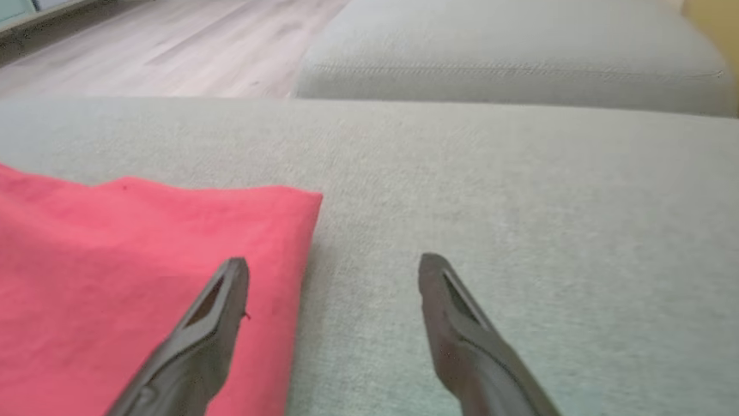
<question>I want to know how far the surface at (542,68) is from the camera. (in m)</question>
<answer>0.528m.</answer>
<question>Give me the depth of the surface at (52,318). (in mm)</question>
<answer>134mm.</answer>
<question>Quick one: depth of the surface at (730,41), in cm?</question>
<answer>58.7cm.</answer>
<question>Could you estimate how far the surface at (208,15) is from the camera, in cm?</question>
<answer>231.4cm.</answer>
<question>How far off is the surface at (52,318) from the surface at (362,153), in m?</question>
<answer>0.195m.</answer>
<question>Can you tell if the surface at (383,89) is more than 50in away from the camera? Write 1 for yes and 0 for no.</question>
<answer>0</answer>
